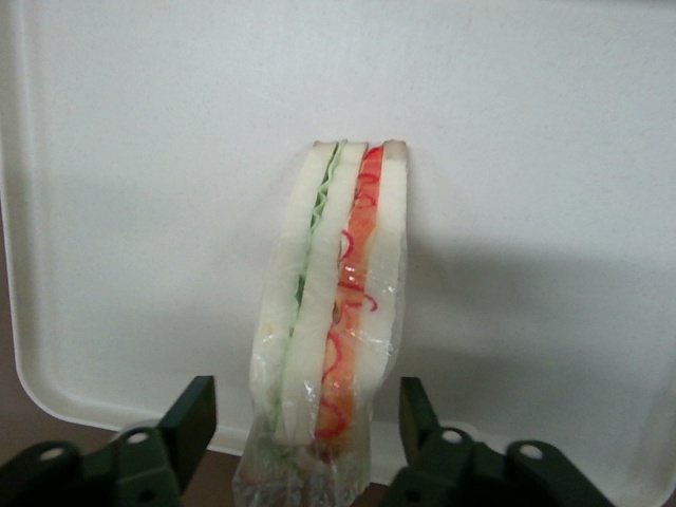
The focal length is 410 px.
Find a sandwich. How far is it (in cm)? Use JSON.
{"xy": [333, 317], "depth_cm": 14.3}
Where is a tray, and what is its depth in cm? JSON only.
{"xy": [528, 158], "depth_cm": 19.4}
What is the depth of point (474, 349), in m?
0.219
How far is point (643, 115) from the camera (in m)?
0.183
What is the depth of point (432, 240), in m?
0.208
